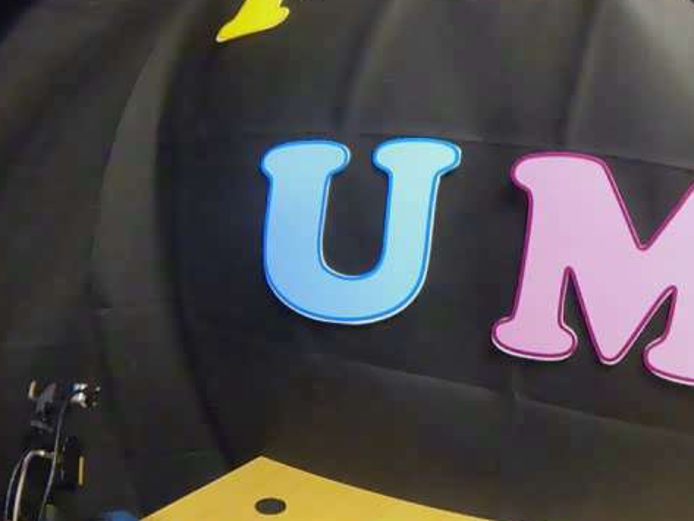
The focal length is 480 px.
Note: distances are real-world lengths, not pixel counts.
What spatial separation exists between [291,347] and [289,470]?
10.69 inches

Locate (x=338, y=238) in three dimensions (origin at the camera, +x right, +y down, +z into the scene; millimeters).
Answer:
(-15, -37, 720)

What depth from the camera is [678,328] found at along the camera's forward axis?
17.78 inches

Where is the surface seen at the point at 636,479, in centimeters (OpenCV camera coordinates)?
(37.6, 34.2, 48.2)

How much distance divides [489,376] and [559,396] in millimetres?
103

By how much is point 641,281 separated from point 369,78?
0.546 meters

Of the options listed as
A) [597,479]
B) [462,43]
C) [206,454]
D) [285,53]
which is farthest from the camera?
[206,454]

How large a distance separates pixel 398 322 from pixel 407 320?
0.014 metres

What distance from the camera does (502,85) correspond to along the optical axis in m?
0.603

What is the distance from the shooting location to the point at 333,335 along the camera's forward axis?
2.394 feet

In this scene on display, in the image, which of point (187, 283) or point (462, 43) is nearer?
point (462, 43)

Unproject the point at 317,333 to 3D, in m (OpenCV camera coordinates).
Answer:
(-0.049, 0.127, 0.746)

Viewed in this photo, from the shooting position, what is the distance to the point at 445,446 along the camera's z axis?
2.098 feet

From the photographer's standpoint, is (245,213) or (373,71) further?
(245,213)

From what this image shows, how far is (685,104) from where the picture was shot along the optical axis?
47.2 cm

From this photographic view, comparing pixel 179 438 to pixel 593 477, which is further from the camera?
pixel 179 438

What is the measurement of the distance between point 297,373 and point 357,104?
0.492 meters

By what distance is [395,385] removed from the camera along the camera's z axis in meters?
0.677

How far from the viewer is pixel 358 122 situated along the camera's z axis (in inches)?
28.10

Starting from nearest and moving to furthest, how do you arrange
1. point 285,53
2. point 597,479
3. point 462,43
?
point 597,479
point 462,43
point 285,53

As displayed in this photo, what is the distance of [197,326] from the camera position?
89.3 cm

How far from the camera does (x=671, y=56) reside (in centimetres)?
48.8

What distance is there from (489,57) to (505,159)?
191 millimetres
